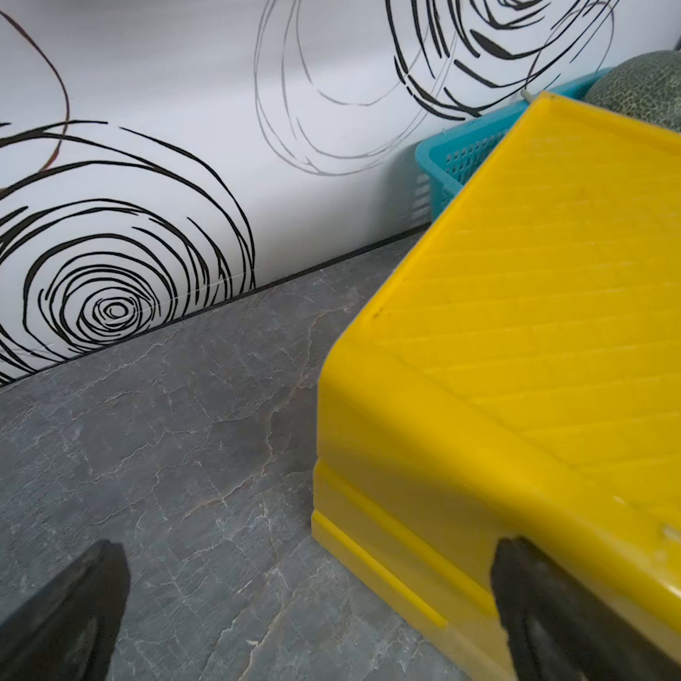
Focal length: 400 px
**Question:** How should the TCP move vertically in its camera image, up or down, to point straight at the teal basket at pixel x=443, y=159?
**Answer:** Up.

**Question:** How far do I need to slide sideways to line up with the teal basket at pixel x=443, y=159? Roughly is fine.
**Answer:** Right 14 cm.

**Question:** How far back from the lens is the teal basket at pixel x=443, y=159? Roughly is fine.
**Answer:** Approximately 40 cm.

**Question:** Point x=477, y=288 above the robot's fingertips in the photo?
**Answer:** Yes.

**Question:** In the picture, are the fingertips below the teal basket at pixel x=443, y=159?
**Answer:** Yes.

